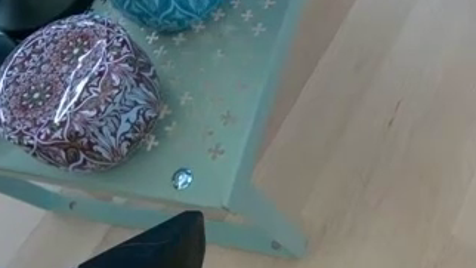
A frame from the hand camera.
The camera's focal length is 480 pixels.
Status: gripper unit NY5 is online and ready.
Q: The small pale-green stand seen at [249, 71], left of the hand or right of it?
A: left
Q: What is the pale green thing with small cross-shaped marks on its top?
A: It looks like a small painted stool or stand.
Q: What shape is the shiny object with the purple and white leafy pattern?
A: It is round.
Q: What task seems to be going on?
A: A gripper seems to be working near patterned objects on a small raised surface, perhaps to pick one up or move it.
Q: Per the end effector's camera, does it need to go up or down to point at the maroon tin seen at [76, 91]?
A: up
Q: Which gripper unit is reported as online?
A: Unit NY5
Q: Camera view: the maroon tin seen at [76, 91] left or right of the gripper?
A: left
